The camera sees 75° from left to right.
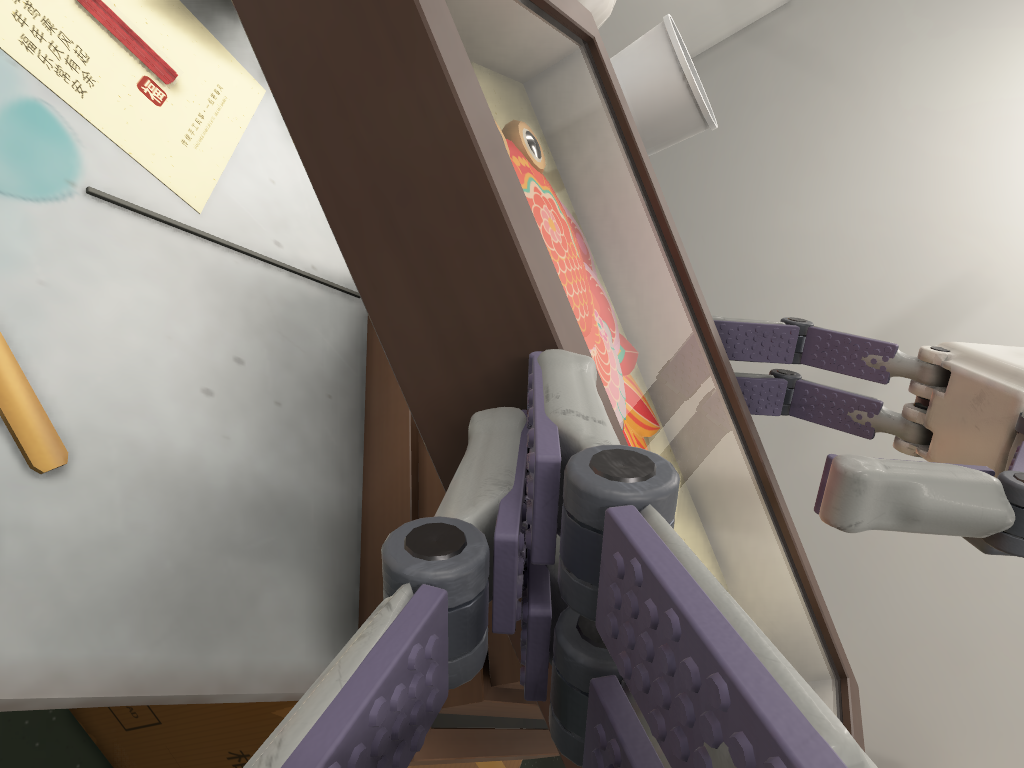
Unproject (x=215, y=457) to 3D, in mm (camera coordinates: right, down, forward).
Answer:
(-157, 39, 352)

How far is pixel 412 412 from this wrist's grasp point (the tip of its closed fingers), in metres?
0.040

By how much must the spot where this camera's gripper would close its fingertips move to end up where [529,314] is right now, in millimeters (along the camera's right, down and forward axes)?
(1, -34, 10)

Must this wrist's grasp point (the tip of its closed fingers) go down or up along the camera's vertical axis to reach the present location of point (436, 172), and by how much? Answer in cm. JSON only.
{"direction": "up", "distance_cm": 6.4}

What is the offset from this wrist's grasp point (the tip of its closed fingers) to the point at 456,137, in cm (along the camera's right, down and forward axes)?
(-1.4, -7.0, 0.7)

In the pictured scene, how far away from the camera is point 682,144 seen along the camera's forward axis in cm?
270.7

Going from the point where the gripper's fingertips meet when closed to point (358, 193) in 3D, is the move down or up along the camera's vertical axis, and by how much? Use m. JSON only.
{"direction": "up", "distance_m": 0.062}

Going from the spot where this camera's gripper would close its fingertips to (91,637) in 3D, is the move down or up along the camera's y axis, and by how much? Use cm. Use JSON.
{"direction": "down", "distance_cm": 8.4}

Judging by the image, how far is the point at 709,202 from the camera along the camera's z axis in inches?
100.00

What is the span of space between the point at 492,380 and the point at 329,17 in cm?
8.4

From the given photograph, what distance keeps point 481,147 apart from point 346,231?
0.038 metres

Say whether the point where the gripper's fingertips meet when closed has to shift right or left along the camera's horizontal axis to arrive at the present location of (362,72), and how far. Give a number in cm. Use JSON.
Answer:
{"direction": "left", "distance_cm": 3.5}

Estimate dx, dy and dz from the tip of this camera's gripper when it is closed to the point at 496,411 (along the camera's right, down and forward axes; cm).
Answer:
(-0.6, -1.4, 0.7)

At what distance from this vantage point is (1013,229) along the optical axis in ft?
6.352

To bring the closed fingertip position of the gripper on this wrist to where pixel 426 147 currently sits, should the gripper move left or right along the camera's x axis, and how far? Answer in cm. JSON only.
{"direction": "left", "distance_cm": 2.1}

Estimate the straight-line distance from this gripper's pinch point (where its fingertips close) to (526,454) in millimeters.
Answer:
10

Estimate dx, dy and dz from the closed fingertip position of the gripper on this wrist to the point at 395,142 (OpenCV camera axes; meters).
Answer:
(-0.028, -0.071, 0.013)

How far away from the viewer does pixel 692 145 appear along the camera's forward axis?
2677 millimetres

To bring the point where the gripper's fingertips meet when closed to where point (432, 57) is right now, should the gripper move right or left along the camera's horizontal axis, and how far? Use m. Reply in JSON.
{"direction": "left", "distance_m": 0.019}
